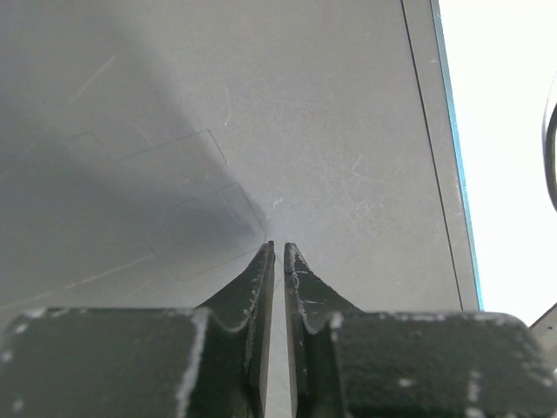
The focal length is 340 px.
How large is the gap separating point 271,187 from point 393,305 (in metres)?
0.126

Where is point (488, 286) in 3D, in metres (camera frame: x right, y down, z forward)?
(0.203, 0.074, 0.331)

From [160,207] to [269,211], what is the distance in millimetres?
51

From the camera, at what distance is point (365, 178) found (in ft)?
0.600

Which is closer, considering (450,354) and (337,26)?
(450,354)

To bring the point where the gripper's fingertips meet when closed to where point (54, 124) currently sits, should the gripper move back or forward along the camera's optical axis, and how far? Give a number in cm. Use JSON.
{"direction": "back", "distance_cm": 2.7}

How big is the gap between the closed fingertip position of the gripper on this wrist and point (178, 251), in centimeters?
4.6

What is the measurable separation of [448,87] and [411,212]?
72mm

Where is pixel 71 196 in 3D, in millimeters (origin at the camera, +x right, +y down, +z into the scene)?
(-82, -6, 133)

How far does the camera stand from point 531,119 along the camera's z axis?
0.269 meters

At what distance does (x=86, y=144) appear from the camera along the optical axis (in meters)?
0.129

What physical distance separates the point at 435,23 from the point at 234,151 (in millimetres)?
116

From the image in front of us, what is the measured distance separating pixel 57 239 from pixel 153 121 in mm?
61

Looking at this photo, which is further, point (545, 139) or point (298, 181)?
point (545, 139)

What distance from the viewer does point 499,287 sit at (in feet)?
1.113

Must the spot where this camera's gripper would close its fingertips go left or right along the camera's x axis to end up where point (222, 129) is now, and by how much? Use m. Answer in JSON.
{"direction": "left", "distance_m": 0.024}

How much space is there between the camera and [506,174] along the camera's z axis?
28.2 cm

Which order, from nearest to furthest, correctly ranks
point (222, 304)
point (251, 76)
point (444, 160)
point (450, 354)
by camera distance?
point (450, 354) → point (222, 304) → point (251, 76) → point (444, 160)

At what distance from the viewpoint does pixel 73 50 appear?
0.117 metres

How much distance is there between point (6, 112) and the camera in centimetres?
11.6

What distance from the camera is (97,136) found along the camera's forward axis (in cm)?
12.9

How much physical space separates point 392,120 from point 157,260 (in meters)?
0.135

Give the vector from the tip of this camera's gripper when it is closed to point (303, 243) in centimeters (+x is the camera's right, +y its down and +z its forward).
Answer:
(1.4, -0.1, 3.3)

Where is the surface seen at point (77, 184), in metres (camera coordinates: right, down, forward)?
(-0.080, -0.011, 0.132)

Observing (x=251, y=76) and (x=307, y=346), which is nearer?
(x=307, y=346)

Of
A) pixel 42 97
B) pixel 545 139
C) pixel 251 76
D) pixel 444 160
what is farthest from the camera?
pixel 545 139

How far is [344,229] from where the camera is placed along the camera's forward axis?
0.622 feet
